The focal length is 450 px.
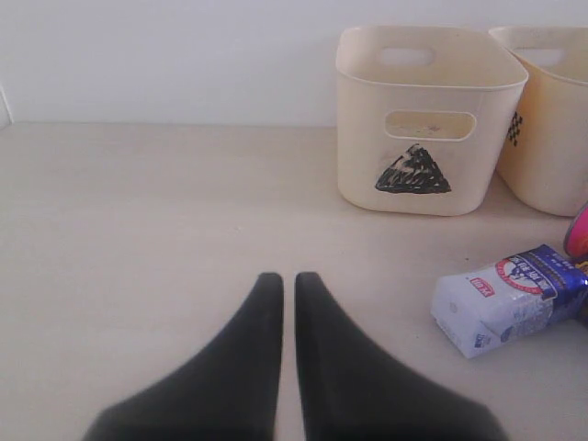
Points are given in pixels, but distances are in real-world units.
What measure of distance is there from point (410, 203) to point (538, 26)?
1.036 feet

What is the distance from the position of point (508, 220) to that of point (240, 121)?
0.40 metres

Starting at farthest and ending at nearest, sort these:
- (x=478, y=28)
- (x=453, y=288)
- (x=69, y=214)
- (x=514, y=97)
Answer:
1. (x=478, y=28)
2. (x=69, y=214)
3. (x=514, y=97)
4. (x=453, y=288)

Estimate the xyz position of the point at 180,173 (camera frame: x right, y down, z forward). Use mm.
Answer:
(-141, -34, 572)

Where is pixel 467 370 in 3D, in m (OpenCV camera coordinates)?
(0.125, 0.122, 0.327)

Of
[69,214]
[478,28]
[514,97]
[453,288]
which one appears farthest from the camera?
[478,28]

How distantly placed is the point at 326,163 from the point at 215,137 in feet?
0.58

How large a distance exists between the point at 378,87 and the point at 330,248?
158 mm

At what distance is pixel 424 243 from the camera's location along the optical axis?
0.45m

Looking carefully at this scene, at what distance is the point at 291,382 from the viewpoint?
0.32 m

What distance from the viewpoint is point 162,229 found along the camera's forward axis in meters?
0.47

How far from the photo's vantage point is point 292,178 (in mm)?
561

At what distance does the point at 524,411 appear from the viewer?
0.988ft

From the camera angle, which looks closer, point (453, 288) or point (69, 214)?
point (453, 288)

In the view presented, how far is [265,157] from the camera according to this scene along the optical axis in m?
0.61

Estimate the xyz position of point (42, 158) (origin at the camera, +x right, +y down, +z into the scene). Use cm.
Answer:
(-32.8, -5.5, 60.1)

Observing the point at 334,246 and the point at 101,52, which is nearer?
the point at 334,246

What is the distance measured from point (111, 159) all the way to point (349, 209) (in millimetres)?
325

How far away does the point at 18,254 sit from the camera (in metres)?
0.43

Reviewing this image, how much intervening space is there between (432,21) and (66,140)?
1.738ft

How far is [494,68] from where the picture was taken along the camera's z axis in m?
0.51

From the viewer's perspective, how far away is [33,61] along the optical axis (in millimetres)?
658

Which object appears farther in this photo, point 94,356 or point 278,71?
point 278,71
